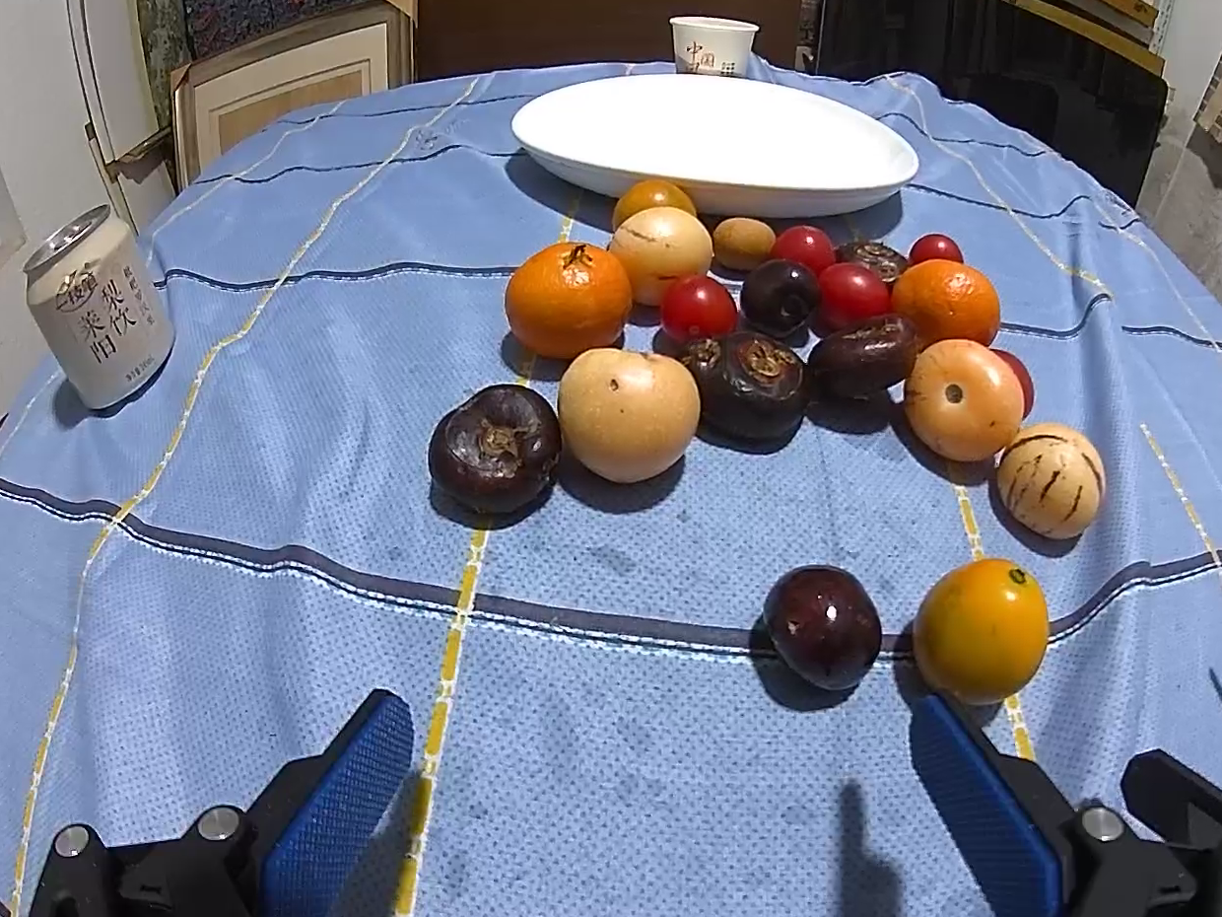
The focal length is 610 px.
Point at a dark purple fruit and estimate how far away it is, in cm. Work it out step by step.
Pixel: (824, 623)
Edges: (786, 664), (862, 588)
Apparent span = sqrt((862 - 786)^2 + (664 - 588)^2) = 107 px
True span ≈ 2.6 cm
Depth = focal length * true span / apparent span = 610 * 2.6 / 107 = 14.8 cm
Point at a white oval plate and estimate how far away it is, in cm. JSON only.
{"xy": [747, 147], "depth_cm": 35.5}
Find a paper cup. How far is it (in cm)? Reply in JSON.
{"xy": [709, 44], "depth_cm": 36.7}
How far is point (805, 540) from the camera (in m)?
0.177
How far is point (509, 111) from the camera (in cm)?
41.5
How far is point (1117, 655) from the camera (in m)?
0.137
